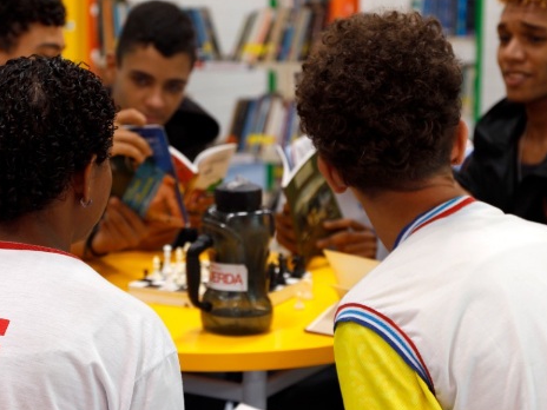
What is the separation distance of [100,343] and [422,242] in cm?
44

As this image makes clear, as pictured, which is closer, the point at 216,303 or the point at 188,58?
the point at 216,303

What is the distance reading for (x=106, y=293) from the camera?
153 centimetres

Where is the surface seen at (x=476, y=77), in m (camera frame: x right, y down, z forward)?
(1.04, -0.66, 6.34)

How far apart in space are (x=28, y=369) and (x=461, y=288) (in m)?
0.54

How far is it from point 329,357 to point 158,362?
87 centimetres

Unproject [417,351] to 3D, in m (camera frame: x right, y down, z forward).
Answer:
(0.18, 0.18, 1.52)

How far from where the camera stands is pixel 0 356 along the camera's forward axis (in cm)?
144

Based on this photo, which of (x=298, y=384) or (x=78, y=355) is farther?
(x=298, y=384)

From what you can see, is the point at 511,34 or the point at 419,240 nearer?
the point at 419,240

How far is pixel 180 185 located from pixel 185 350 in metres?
0.77

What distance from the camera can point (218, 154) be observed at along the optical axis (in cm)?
303

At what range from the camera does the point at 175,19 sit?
349 cm

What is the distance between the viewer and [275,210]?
11.7 ft

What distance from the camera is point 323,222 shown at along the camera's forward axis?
3.01 m

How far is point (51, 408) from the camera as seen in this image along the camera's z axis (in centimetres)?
145

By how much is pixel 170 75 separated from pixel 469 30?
3.31 meters

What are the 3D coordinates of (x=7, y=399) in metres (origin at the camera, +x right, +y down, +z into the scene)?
(-0.31, 0.23, 1.43)

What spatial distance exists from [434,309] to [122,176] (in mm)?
1517

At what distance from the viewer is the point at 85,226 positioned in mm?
1660

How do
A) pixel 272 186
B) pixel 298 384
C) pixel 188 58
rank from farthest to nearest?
pixel 272 186 → pixel 188 58 → pixel 298 384

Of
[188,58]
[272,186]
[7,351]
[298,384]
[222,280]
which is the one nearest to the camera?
[7,351]

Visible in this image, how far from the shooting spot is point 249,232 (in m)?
2.35
